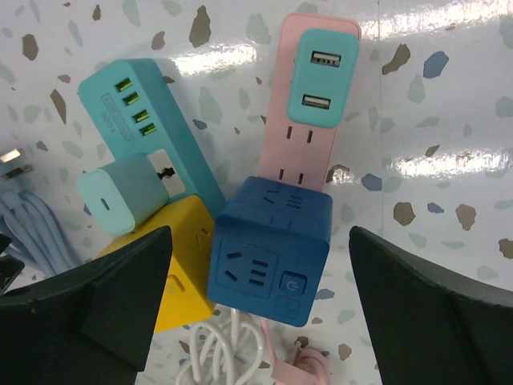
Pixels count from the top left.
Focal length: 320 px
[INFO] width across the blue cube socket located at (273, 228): 5.7 cm
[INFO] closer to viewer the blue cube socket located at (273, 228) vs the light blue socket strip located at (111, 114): the blue cube socket
